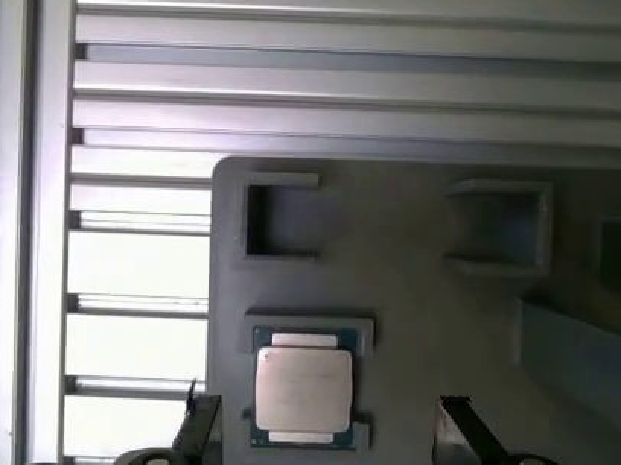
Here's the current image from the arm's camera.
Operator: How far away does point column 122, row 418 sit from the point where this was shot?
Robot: That's 28.4 cm.
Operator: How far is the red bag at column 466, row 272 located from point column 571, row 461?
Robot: There isn't a red bag in this view.
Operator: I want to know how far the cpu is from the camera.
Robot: It's roughly 26.4 cm from the lens.
